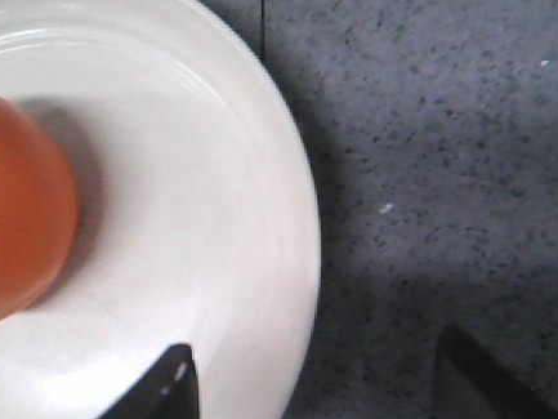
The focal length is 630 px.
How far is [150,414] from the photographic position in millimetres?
88

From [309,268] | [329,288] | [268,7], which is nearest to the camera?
[309,268]

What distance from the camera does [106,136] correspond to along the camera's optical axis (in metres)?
0.229

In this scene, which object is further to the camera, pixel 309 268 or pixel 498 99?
pixel 498 99

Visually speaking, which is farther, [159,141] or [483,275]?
[159,141]

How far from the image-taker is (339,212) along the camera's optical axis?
211mm

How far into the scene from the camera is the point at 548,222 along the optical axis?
19.8 centimetres

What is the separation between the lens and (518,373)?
0.192 m

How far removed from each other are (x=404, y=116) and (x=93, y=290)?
120 millimetres

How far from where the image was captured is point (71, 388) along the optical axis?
214 mm

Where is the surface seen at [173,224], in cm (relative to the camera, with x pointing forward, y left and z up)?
(21.8, 3.6, -0.5)

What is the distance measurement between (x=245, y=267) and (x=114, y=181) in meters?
0.057

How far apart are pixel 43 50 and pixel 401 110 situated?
0.129m

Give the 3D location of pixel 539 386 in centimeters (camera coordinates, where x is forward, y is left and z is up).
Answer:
(19.0, -7.9, -5.4)

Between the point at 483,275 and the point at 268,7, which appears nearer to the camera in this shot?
the point at 483,275

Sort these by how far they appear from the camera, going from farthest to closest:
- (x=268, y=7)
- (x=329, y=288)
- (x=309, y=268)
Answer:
(x=268, y=7), (x=329, y=288), (x=309, y=268)

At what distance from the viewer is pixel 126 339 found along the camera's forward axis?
0.702ft

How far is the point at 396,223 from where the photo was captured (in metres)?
0.206

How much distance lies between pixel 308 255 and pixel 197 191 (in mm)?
54

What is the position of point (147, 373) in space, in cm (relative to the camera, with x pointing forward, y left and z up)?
(10.2, 2.1, -2.6)

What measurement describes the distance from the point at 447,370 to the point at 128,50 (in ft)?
0.557

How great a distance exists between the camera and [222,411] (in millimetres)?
194

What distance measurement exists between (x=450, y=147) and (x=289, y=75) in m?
0.061
